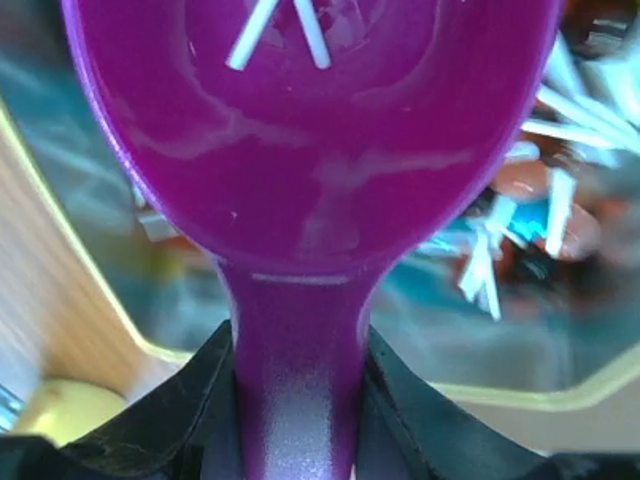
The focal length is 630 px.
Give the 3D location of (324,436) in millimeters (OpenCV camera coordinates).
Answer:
(1, 34, 107)

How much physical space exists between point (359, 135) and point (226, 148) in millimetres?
19

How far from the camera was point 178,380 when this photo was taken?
104mm

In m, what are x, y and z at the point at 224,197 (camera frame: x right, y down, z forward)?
(-0.014, -0.006, 0.089)

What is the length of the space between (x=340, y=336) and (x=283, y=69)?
0.041m

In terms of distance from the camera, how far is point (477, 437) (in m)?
0.082

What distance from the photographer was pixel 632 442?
0.707 feet

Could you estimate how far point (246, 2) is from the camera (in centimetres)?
8.9

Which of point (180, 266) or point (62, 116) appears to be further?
point (180, 266)

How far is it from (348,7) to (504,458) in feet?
0.206

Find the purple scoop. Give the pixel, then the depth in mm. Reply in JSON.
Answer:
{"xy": [326, 75], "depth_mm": 91}

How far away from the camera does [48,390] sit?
1.238 ft

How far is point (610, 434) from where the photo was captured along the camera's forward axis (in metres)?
0.216

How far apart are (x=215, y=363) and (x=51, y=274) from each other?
0.162m

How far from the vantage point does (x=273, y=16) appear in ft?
0.294

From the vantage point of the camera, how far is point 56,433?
1.176 ft

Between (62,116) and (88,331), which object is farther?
(88,331)

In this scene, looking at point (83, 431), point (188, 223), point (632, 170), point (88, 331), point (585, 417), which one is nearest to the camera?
point (188, 223)
